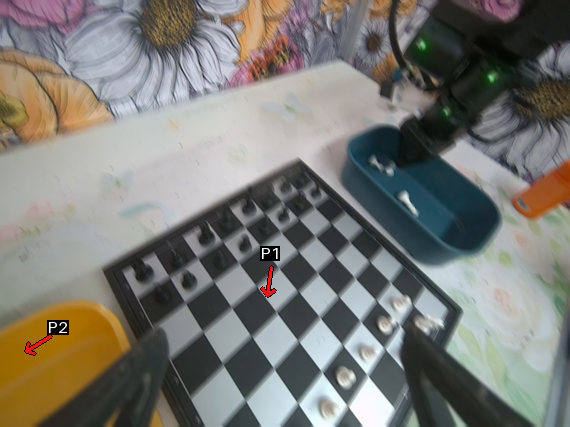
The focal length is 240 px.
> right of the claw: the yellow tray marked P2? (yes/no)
No.
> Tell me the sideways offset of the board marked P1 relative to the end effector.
0.020 m left.
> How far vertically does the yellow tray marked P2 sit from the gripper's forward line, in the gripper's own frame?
0.111 m down.
